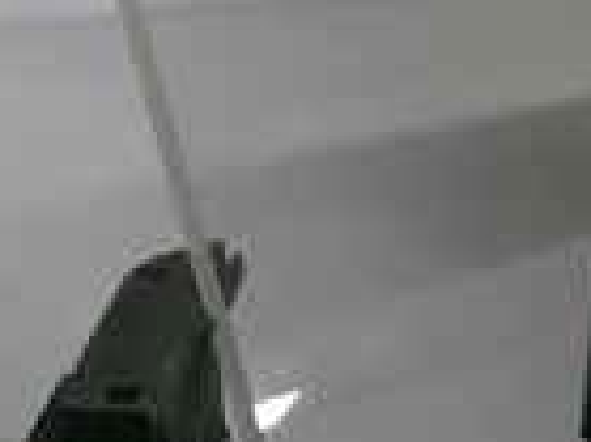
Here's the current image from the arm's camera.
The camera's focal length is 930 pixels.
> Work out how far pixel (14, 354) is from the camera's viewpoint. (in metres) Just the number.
0.172
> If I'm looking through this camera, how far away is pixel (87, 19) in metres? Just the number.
0.246
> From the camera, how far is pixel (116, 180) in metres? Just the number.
0.210
